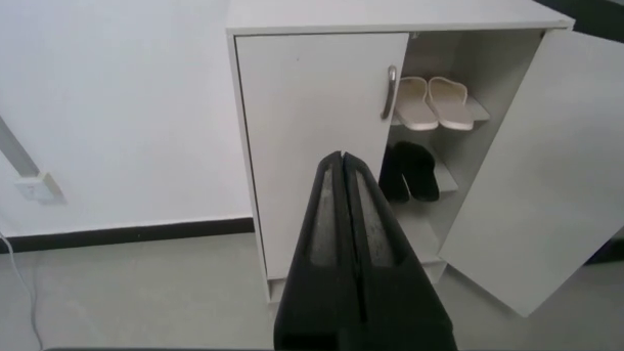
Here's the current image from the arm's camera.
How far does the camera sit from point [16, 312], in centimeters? The estimated depth of point [16, 312] from the camera is 97.3 centimeters.
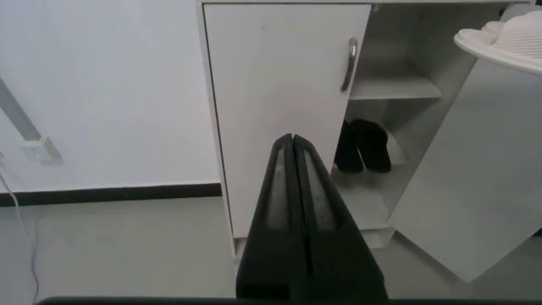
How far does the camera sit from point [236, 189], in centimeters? The estimated depth of point [236, 189] from the camera is 67.1 centimeters.
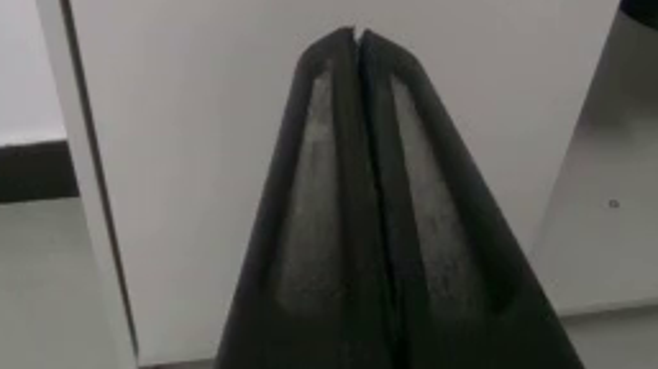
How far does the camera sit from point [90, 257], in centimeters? The estimated depth of point [90, 257] from the camera is 77.6 centimeters.
